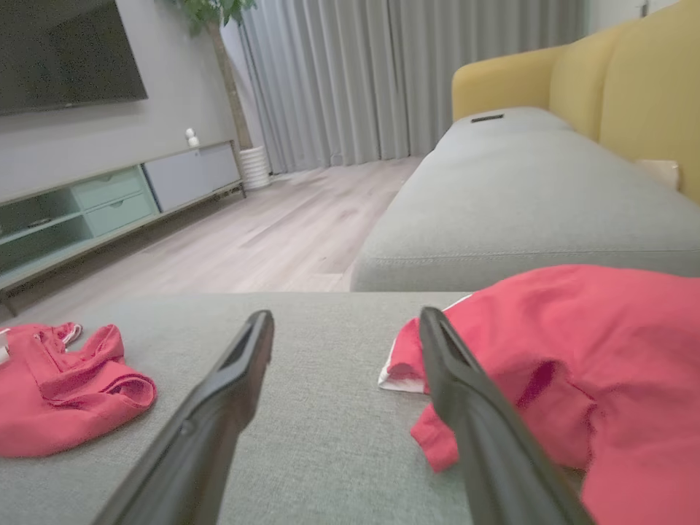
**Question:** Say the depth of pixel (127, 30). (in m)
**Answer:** 2.561

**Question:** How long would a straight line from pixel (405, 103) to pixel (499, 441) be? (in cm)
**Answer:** 386.0

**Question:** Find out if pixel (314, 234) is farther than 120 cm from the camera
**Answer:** yes

